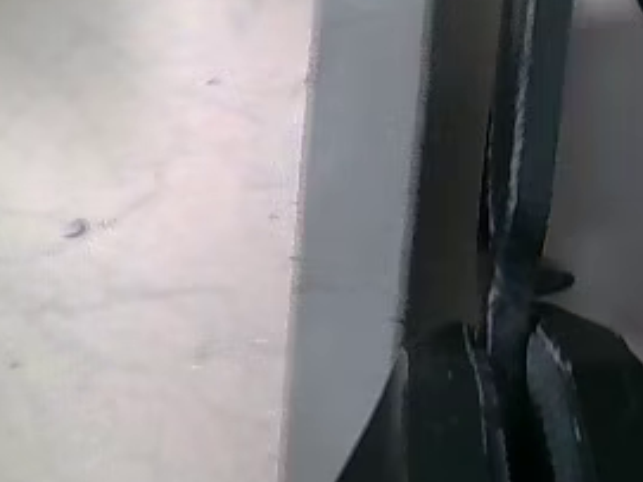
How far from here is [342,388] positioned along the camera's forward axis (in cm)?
10.5

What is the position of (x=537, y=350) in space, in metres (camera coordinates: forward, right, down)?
(0.082, 0.019, 0.010)

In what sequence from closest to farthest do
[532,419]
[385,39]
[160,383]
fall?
[532,419] → [385,39] → [160,383]

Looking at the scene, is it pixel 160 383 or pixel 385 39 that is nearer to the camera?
pixel 385 39

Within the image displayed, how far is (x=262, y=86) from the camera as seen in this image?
0.155 metres

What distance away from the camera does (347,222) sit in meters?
0.110

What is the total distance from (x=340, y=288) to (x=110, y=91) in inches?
2.97

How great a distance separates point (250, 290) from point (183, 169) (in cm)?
2.4

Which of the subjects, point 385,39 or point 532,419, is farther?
point 385,39

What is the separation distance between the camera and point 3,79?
173mm

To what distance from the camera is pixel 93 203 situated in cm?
16.0

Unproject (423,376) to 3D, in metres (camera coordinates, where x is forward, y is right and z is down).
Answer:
(0.079, 0.009, 0.011)

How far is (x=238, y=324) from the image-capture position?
14.5cm

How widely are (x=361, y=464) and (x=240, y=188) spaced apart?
0.279 feet

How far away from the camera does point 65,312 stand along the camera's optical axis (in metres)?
0.156

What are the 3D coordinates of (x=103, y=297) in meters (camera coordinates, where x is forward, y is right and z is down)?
(0.155, -0.035, 0.009)

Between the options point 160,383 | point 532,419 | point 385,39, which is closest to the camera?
point 532,419

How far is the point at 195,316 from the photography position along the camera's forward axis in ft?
0.486

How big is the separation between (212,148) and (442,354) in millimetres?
82

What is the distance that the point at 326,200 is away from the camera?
0.365 feet

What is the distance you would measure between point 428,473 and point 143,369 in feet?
0.292

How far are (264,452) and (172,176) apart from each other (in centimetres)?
4.8
